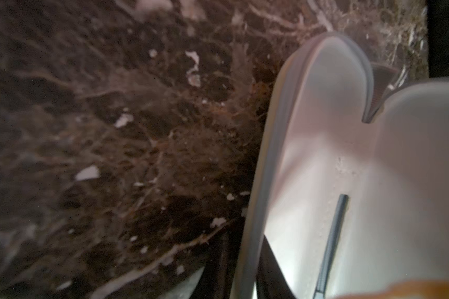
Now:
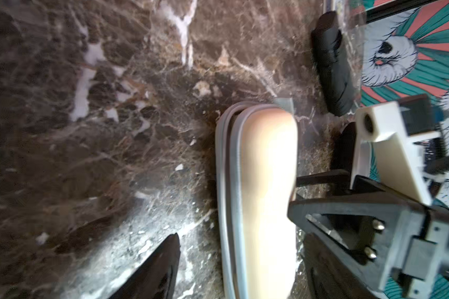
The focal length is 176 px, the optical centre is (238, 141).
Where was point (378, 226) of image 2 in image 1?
out of view
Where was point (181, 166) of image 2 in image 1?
[91, 173]
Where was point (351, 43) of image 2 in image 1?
out of view
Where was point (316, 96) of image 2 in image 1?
[414, 46]
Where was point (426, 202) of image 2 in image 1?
out of view
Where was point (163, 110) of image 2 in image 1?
[13, 37]
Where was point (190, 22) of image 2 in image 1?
out of view
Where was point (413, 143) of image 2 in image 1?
out of view
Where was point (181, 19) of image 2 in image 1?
out of view
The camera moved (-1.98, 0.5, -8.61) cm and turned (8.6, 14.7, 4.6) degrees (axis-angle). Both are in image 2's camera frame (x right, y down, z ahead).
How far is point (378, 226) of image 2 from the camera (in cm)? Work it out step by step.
Match in image 1: out of view, so can't triangulate
Depth: about 13.0 cm
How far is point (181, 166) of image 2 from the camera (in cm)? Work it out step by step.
Match in image 1: (91, 173)
Lens distortion: small
Without the rotation = (91, 173) rotated by (-8.6, -14.7, -4.6) degrees = (-16, 236)
Shift in x = -16 - 181 = -197 px
Pixels from centre = -16 - 238 = -254 px
Depth = (focal length * move right - pixels from centre * move ahead) / shift = (176 * (-1.98) - (-254) * (-8.61)) / (-197) = (-348.48 - 2186.94) / (-197) = -2535.42 / (-197) = 12.9 cm
